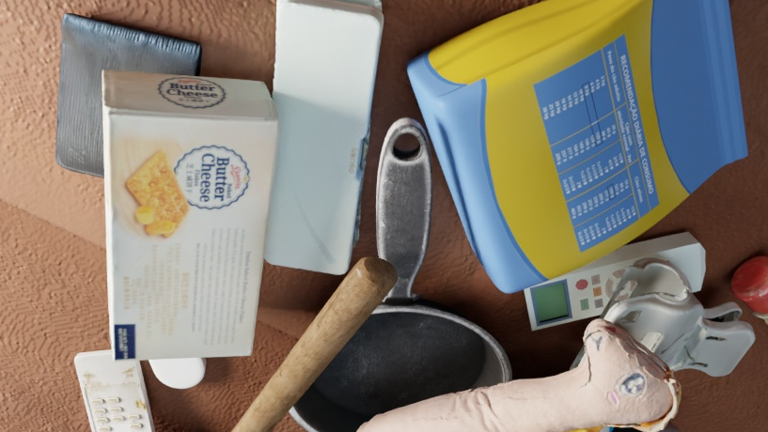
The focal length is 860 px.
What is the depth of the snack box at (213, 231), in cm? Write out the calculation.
Opposite edges: (189, 76), (189, 358)
Actual size parallel to the image plane ≈ 19.5 cm
Apparent size = 358 - 76 = 282 px
Depth = focal length · actual size / apparent size = 860 · 19.5 / 282 = 59.5 cm
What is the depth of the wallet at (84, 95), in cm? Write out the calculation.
Opposite edges: (100, 20), (100, 178)
Actual size parallel to the image plane ≈ 10.7 cm
Apparent size = 178 - 20 = 158 px
Depth = focal length · actual size / apparent size = 860 · 10.7 / 158 = 58.2 cm
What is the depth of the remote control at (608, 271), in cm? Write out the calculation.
Opposite edges: (525, 301), (705, 257)
Actual size parallel to the image plane ≈ 14.8 cm
Apparent size = √((705 - 525)² + (301 - 257)²) = 185 px
Depth = focal length · actual size / apparent size = 860 · 14.8 / 185 = 68.8 cm
